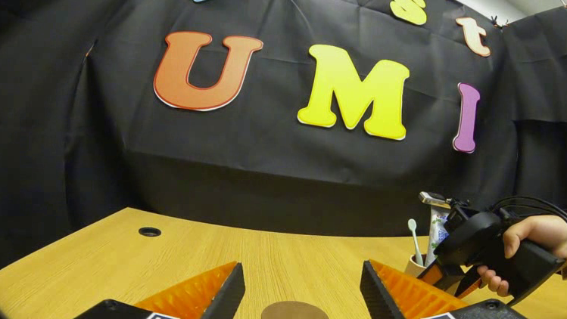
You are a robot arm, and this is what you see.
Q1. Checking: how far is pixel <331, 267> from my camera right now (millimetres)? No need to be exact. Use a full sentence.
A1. Along the camera's viewing axis, pixel <331, 267> is 424 mm out.

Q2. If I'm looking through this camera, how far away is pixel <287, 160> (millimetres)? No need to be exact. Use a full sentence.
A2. From where the picture was taken, pixel <287, 160> is about 618 mm away.

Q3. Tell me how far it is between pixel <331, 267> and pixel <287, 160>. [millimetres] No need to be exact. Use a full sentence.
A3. The distance from pixel <331, 267> to pixel <287, 160> is 316 mm.

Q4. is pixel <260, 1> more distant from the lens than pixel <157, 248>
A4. yes

